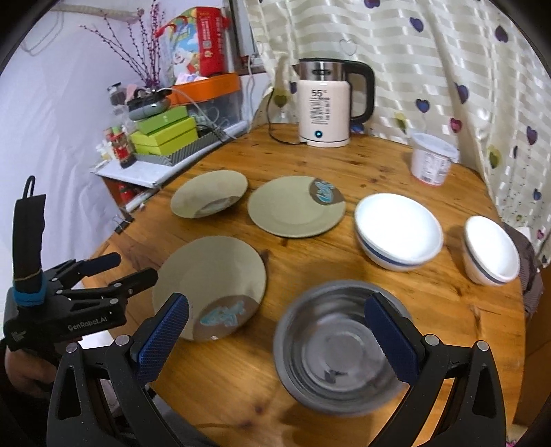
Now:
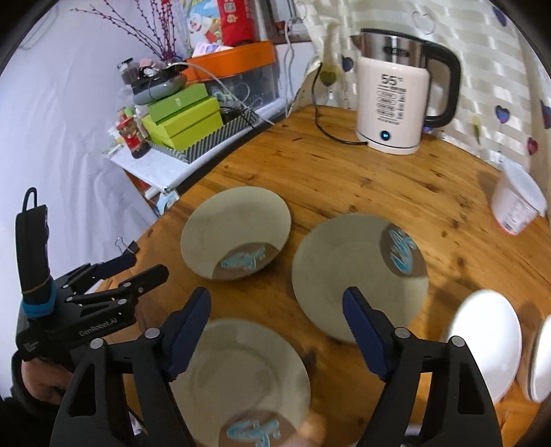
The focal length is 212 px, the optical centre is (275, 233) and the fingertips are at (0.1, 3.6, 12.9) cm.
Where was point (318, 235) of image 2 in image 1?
[265, 187]
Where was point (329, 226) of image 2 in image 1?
[273, 183]
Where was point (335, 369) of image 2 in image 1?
[284, 261]
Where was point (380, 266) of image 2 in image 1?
[309, 201]
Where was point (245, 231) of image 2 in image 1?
[216, 194]
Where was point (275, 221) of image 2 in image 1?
[237, 185]
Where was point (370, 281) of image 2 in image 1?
[302, 209]
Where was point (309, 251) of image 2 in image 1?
[260, 196]
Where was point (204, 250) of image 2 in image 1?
[187, 207]
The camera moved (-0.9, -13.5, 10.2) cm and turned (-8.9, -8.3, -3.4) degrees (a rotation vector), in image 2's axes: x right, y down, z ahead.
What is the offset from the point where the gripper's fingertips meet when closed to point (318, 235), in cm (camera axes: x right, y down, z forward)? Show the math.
Same point in image 1: (265, 187)
Lens distortion: small
Without the rotation = (265, 187) rotated by (8.9, 8.3, 3.4) degrees = (300, 151)
Shift in y = 151 - 235 = -84 px
Pixels from centre = 151 - 233 = -82 px
Depth = (focal length · move down - pixels from centre · move ahead) / shift = (212 · (-13.5) - (-82) · 10.2) / (-84) = (-2862 - (-836.4)) / (-84) = -2025.6 / (-84) = 24.1 cm
Right of the camera = (x - centre x) · depth / focal length = (318 - 275) · 24.1 / 212 = 4.9 cm
Down from the camera = (y - centre y) · depth / focal length = (235 - 233) · 24.1 / 212 = 0.2 cm
Offset = (right, down, depth) - fingertips = (4.9, 0.2, 24.1) - (0.1, 3.6, 12.9) = (4.8, -3.4, 11.2) cm
Between the fingers? no
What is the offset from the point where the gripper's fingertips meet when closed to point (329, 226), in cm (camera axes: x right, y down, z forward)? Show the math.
Same point in image 1: (273, 183)
Lens distortion: small
Without the rotation = (273, 183) rotated by (8.9, 8.3, 3.4) degrees = (309, 147)
Shift in y = 147 - 226 = -79 px
Pixels from centre = 147 - 233 = -86 px
Depth = (focal length · move down - pixels from centre · move ahead) / shift = (212 · (-13.5) - (-86) · 10.2) / (-79) = (-2862 - (-877.2)) / (-79) = -1984.8 / (-79) = 25.1 cm
Right of the camera ≈ 6.6 cm
Down from the camera ≈ -0.8 cm
Offset = (right, down, depth) - fingertips = (6.6, -0.8, 25.1) - (0.1, 3.6, 12.9) = (6.5, -4.4, 12.2) cm
Between the fingers? no
